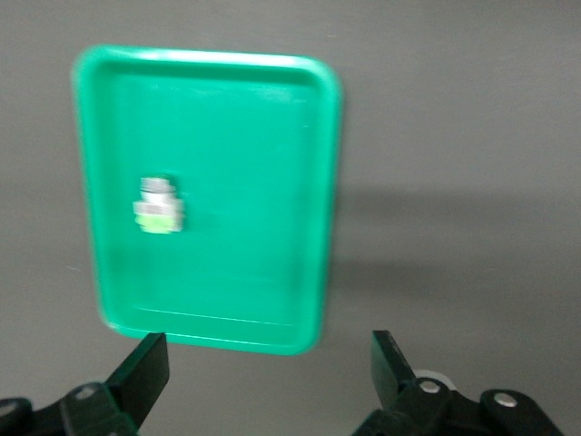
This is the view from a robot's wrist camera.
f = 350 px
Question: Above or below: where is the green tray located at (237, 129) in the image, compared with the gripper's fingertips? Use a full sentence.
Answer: The green tray located at (237, 129) appears above the gripper's fingertips in the image.

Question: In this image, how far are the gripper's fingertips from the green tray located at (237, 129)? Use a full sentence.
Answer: From the end effector fingertips to the green tray it is 27.0 cm.

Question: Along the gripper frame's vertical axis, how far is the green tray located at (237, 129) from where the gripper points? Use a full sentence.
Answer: For the arm to point straight at the green tray located at (237, 129), its up/down shift in the gripper's frame is 14.2 cm up.

